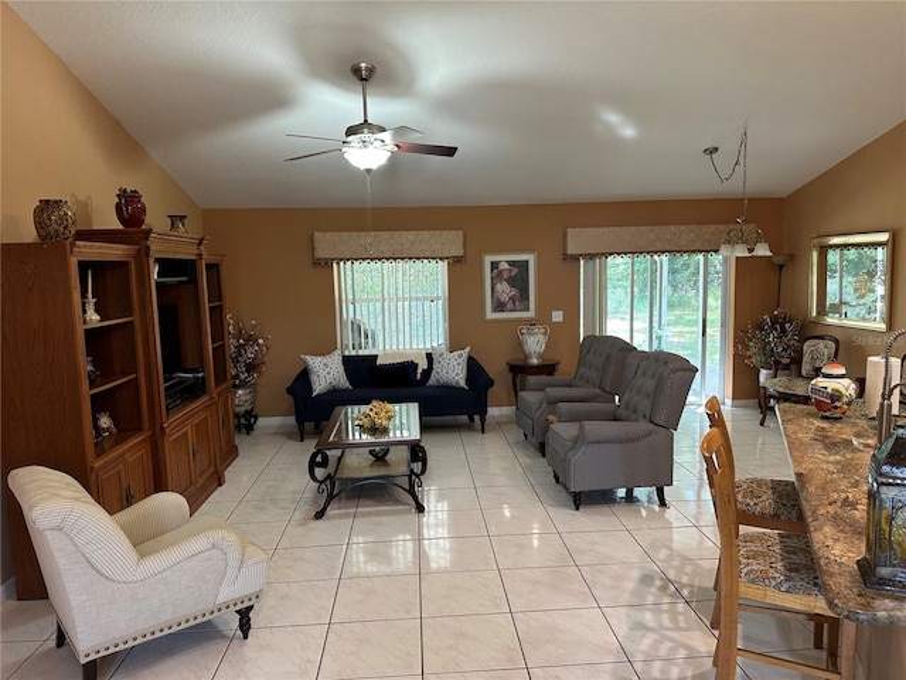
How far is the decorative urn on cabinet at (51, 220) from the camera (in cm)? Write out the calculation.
Opposite edges: (32, 220), (76, 220)
Real size ≈ 22.7 cm
Apparent size = 76 − 32 = 44 px
Focal length ≈ 600 px
Distance = focal length × real size / apparent size = 600 × 22.7 / 44 = 309.5 cm
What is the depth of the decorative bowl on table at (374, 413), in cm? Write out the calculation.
Opposite edges: (357, 415), (393, 415)
Real size ≈ 27.2 cm
Apparent size = 393 − 357 = 36 px
Distance = focal length × real size / apparent size = 600 × 27.2 / 36 = 453.3 cm
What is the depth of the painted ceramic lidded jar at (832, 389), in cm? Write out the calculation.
Opposite edges: (833, 361), (832, 418)
Real size ≈ 27.7 cm
Apparent size = √((833 − 832)² + (418 − 361)²) = 57 px
Distance = focal length × real size / apparent size = 600 × 27.7 / 57 = 291.6 cm
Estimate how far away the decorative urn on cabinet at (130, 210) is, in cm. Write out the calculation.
Opposite edges: (130, 188), (130, 228)
Real size ≈ 26.0 cm
Apparent size = 228 − 188 = 40 px
Distance = focal length × real size / apparent size = 600 × 26.0 / 40 = 390.0 cm
